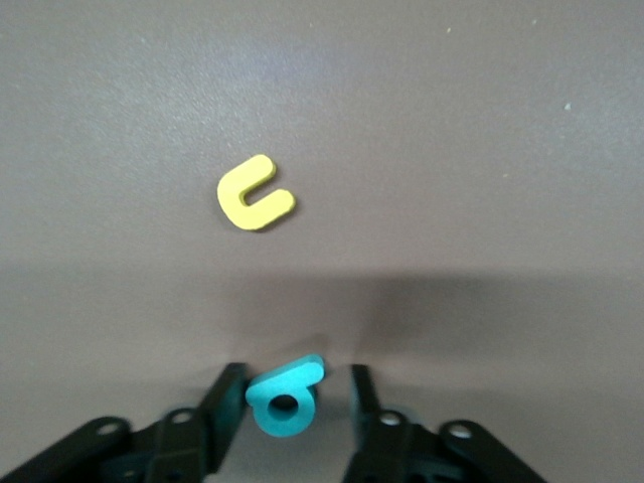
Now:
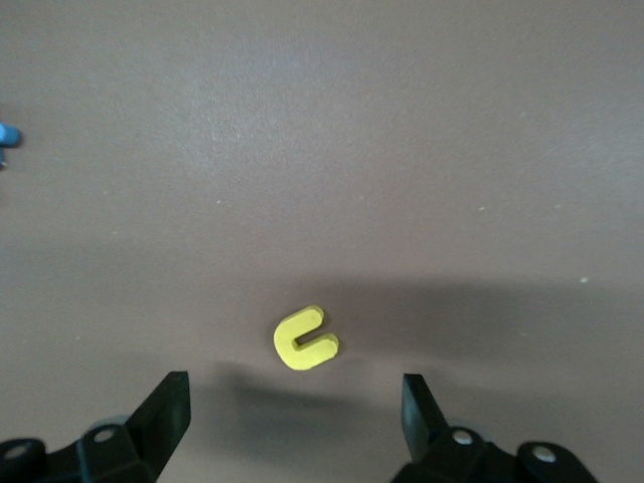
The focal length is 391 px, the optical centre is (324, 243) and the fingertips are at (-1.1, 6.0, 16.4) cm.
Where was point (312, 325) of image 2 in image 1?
[262, 174]
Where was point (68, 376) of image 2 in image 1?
out of view
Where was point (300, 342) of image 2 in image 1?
[249, 199]
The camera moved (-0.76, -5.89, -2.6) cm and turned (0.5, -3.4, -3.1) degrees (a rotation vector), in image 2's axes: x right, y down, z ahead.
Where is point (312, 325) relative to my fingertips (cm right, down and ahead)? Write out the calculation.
In image 1: (262, 174)
Lens distortion: small
Without the rotation = (262, 174) rotated by (-0.5, 3.4, 3.1) degrees = (289, 175)
Disparity in y = 175 - 325 = -150 px
Pixels from centre = 175 - 243 = -68 px
Depth = (focal length * move down - pixels from centre * move ahead) / disparity = (391 * (-5.89) - (-68) * (-2.6)) / (-150) = (-2302.99 - 176.8) / (-150) = -2479.79 / (-150) = 16.5 cm
Right of the camera = (x - centre x) * depth / focal length = (312 - 324) * 16.5 / 391 = -0.5 cm
Down from the camera = (y - centre y) * depth / focal length = (325 - 243) * 16.5 / 391 = 3.5 cm
Offset = (right, down, depth) - fingertips = (-0.5, 3.5, 16.5) - (-1.1, 6.0, 16.4) = (0.6, -2.5, 0.1) cm
Between the fingers? no
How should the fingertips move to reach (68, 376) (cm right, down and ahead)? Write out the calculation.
In image 1: out of view, so can't triangulate
Depth ~ 18.1 cm
Right of the camera ~ -12.0 cm
Down from the camera ~ 6.3 cm
Offset = (right, down, depth) - fingertips = (-12.0, 6.3, 18.1) - (-1.1, 6.0, 16.4) = (-10.9, 0.3, 1.7) cm
Between the fingers? no
